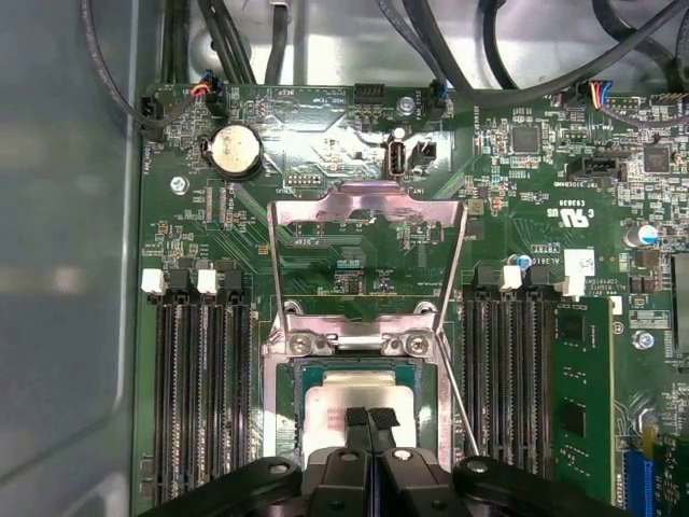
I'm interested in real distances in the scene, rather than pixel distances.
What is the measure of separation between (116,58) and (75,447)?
0.140 metres

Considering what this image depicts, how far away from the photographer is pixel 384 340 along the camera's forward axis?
17.1 centimetres

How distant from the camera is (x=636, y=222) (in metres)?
0.182

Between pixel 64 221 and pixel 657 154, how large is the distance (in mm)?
232

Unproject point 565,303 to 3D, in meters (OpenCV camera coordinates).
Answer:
(0.086, 0.015, 0.164)

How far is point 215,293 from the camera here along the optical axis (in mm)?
161

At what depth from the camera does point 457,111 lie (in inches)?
7.23

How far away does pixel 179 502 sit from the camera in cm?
9.1

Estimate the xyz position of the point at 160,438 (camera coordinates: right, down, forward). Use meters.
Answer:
(-0.072, 0.070, 0.169)

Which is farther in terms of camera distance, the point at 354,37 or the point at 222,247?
the point at 354,37

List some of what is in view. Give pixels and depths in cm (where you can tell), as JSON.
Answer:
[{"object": "green memory stick", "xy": [581, 377], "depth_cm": 15.5}, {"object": "coin battery", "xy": [234, 149], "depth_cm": 17.3}, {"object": "case wall", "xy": [65, 270], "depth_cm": 13.2}, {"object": "cpu cover", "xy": [366, 204]}]

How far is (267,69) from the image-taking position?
0.645ft

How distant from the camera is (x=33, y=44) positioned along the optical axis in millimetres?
116

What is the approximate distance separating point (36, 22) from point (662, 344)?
251mm

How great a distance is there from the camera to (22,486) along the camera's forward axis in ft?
0.374

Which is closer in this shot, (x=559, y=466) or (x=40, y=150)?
(x=40, y=150)

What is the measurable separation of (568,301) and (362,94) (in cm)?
11.7

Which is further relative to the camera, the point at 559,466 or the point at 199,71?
the point at 199,71
